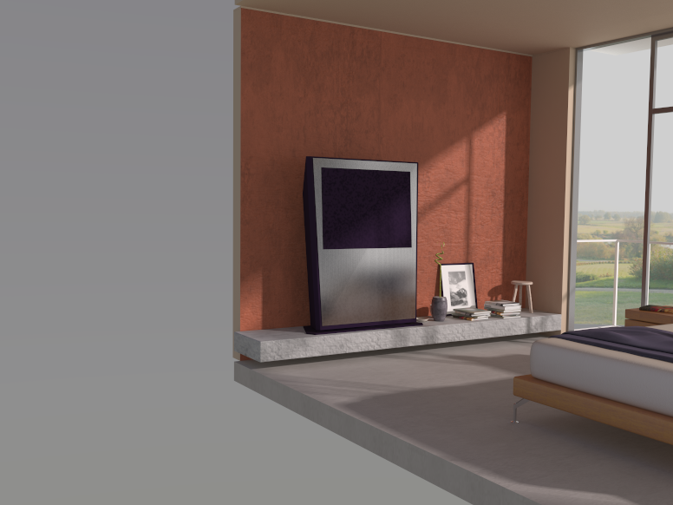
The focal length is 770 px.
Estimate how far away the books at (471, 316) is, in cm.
803.8
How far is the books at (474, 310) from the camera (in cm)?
802.8
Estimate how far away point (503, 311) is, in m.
8.217
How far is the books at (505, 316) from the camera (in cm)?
823.5
